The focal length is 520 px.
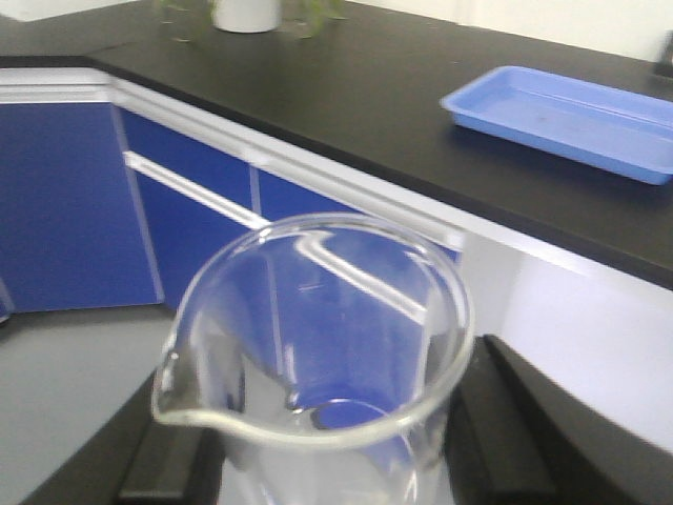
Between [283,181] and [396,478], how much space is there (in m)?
0.79

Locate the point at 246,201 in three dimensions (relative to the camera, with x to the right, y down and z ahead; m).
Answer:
(-0.169, -0.064, 0.977)

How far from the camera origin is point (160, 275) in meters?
1.36

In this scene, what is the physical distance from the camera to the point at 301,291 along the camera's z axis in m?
0.14

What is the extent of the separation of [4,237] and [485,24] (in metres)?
1.26

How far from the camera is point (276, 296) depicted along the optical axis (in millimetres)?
133

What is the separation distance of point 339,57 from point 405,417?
1010 mm

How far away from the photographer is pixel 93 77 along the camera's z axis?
1.05m

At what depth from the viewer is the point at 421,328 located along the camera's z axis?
123mm

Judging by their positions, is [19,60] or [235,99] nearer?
[235,99]

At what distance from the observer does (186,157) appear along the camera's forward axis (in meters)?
1.03

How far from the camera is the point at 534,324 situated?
0.77 meters

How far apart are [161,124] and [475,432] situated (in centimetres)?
103.6

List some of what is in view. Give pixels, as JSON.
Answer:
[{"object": "beaker", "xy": [315, 347]}]

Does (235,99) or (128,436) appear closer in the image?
(128,436)

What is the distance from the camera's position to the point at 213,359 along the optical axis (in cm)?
11.1

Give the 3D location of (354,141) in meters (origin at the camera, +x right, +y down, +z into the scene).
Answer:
(0.026, -0.136, 0.748)

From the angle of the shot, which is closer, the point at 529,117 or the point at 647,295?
the point at 647,295
